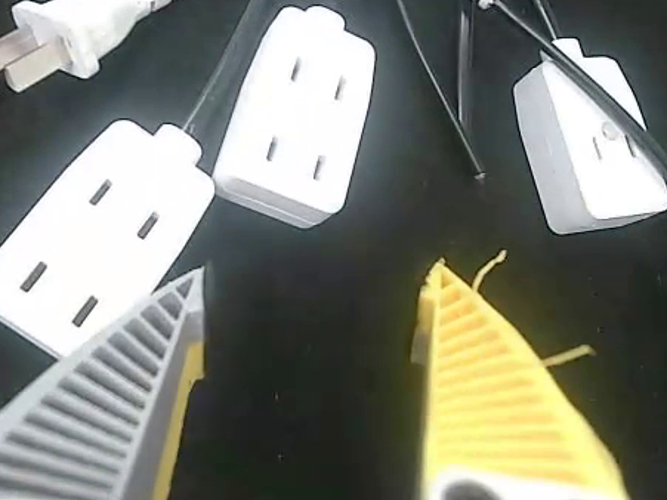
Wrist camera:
1. A cursor meant for the white socket block at pixel (284, 166) was placed on the white outlet socket at pixel (116, 218) by mistake. Which direction, as seen in this photo, corrects it: right or left?
Right
2. Counting sideways only, which of the white outlet socket at pixel (116, 218) or the white socket block at pixel (284, 166) sits farther from the left side of the frame?
The white socket block
